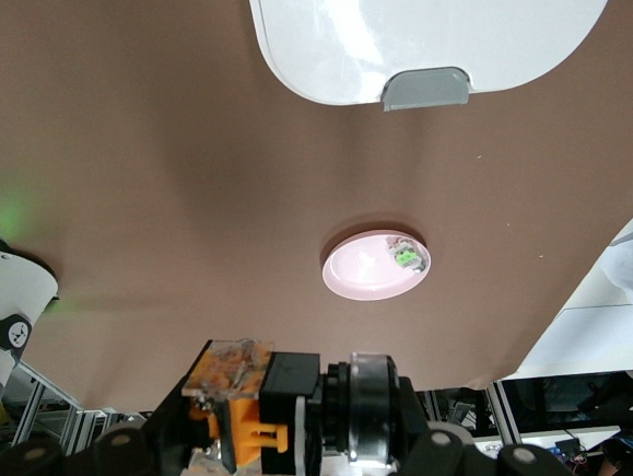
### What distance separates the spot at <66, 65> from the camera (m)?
about 0.444 m

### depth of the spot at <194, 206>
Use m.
about 0.604 m

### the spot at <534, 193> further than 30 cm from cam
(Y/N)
Y

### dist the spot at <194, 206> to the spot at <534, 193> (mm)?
about 496 mm

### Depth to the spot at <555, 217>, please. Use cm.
about 66.4 cm

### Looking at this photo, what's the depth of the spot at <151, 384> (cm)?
about 105.5 cm

